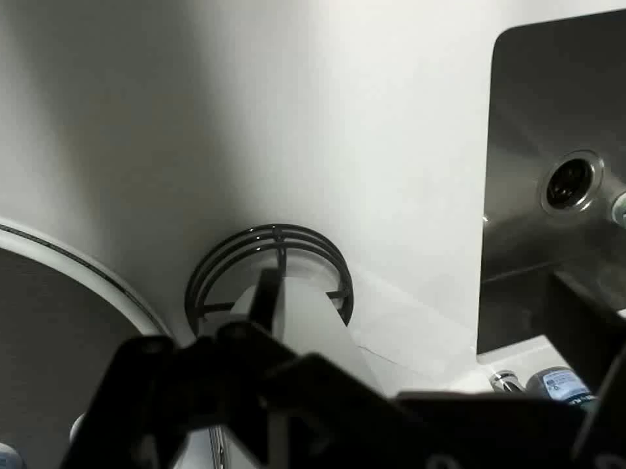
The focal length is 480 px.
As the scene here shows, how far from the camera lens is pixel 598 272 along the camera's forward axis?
625mm

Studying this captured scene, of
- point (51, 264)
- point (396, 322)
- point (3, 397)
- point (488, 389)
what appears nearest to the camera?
point (51, 264)

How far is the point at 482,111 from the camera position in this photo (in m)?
0.47

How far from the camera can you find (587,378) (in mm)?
131

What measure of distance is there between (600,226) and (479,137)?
0.24 m

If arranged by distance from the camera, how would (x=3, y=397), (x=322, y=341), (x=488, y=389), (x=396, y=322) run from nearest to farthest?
(x=322, y=341), (x=3, y=397), (x=396, y=322), (x=488, y=389)

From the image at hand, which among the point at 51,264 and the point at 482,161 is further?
the point at 482,161

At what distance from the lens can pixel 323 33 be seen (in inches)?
15.30

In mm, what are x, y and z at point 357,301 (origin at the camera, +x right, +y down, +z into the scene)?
(49, 74, 529)

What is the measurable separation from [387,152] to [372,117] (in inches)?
1.52

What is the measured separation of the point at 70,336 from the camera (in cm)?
42.8

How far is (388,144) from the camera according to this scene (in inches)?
17.79

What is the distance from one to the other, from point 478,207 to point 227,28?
0.32m

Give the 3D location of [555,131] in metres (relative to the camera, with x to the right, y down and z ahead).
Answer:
(0.257, -0.110, 0.503)

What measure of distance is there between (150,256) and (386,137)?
24.2 centimetres

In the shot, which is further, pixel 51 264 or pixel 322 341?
pixel 51 264

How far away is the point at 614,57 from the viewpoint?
0.48m

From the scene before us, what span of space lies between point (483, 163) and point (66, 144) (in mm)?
386

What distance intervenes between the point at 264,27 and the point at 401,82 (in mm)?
131

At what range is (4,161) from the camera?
1.198 ft

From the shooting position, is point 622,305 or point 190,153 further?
point 622,305

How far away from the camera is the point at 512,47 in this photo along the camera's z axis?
44.6 centimetres

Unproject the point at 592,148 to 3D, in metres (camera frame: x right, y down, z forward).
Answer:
(0.311, -0.096, 0.527)
